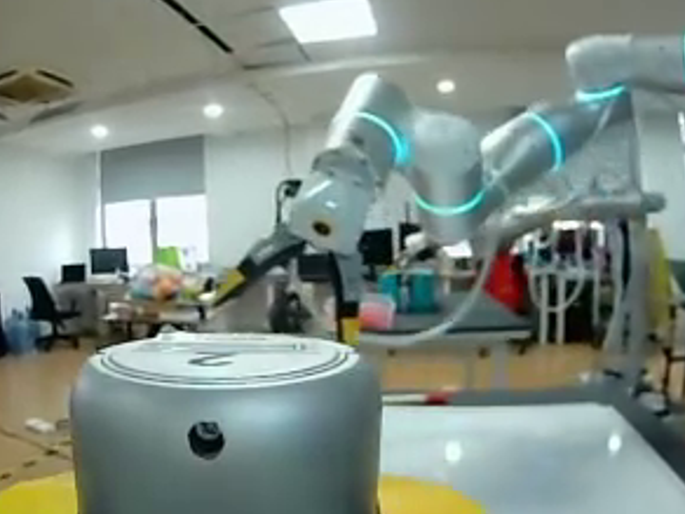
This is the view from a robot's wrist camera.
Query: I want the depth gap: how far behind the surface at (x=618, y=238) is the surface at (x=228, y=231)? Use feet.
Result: About 9.5 feet.
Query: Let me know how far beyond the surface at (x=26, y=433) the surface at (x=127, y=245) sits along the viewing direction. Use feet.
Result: About 9.3 feet.
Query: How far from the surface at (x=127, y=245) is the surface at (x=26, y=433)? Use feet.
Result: About 10.3 feet.
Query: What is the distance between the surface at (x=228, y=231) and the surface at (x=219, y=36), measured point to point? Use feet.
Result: About 7.5 feet.
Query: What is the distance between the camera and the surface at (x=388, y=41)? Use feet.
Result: About 12.1 feet.
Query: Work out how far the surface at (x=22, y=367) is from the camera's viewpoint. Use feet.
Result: About 12.3 feet.
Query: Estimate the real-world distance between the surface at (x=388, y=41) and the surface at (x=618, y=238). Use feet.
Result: About 7.9 feet.
